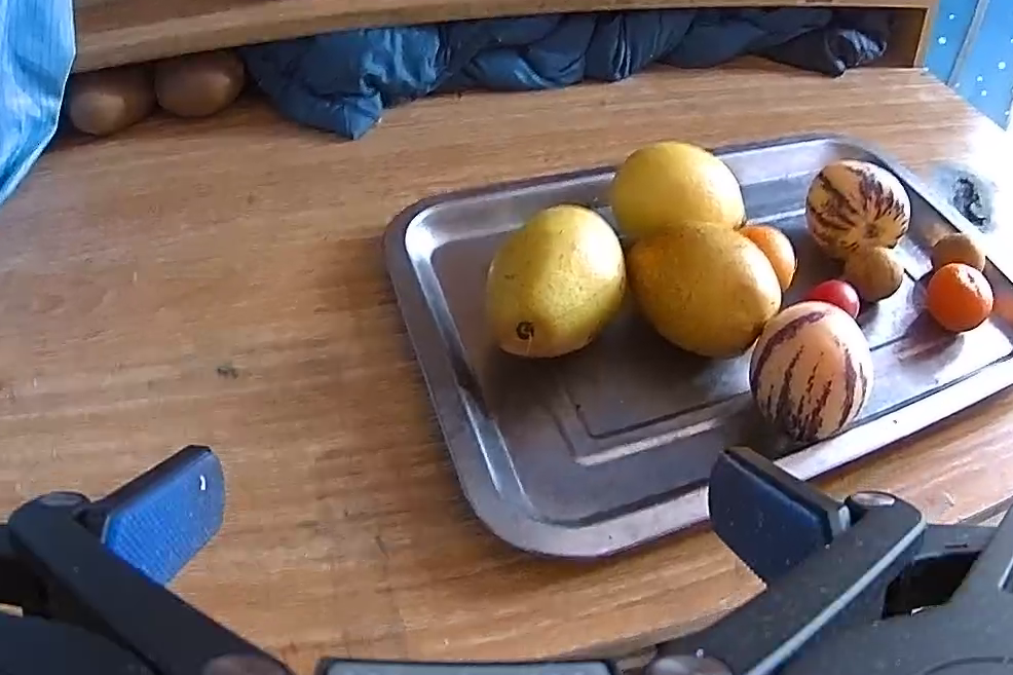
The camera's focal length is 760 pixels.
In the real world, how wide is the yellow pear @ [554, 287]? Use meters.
0.054 meters
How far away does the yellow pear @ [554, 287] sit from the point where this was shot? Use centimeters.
The camera is 27.7 centimeters from the yellow pear @ [554, 287].
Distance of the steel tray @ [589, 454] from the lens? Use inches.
That's 10.7 inches.
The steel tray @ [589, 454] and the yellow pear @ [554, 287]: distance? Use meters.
About 0.063 meters.
